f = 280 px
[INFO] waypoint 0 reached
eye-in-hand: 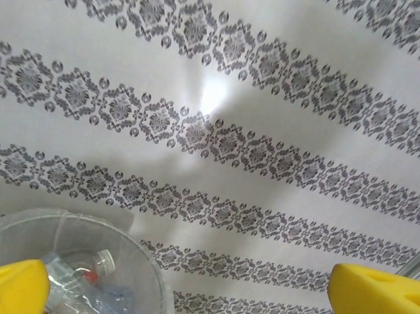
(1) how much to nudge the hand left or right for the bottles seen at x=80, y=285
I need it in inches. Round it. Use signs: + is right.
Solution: -7
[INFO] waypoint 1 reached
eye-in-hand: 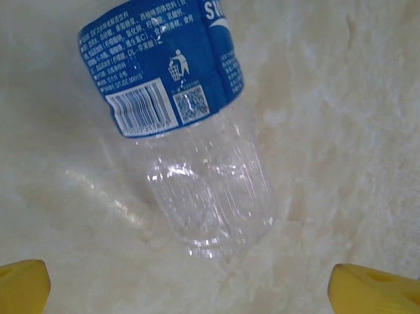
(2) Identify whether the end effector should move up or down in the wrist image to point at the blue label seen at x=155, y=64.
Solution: up
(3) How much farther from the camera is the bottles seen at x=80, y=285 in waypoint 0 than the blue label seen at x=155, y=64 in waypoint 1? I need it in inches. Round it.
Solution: 14
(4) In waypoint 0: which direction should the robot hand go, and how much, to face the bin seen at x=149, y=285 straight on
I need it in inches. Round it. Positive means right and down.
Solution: [-2, 11]
